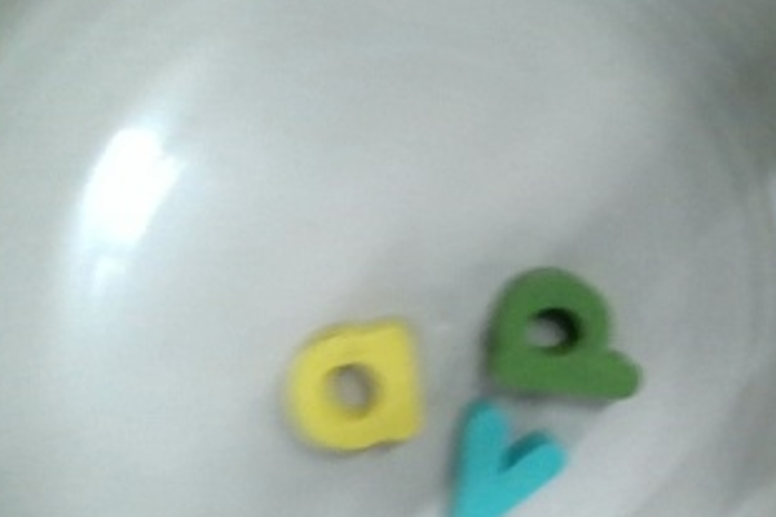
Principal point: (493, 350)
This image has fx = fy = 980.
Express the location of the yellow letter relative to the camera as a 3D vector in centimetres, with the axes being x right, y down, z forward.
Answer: (-2.9, 0.7, 19.9)
